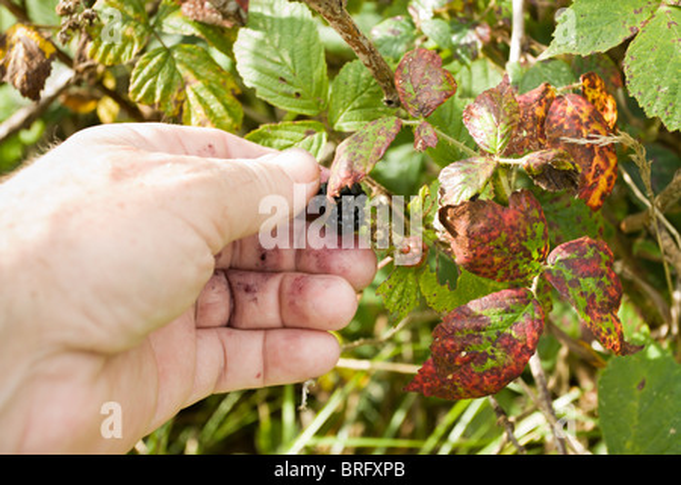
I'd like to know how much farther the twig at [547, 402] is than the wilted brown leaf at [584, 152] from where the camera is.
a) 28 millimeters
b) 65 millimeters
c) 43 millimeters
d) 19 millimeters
b)
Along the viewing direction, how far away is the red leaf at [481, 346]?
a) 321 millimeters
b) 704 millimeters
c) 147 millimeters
a)
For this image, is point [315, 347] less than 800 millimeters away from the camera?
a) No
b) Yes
b)
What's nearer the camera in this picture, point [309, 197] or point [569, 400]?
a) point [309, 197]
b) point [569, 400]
a)
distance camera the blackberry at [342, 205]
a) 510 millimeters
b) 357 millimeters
b)
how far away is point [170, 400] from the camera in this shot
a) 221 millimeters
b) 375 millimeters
b)
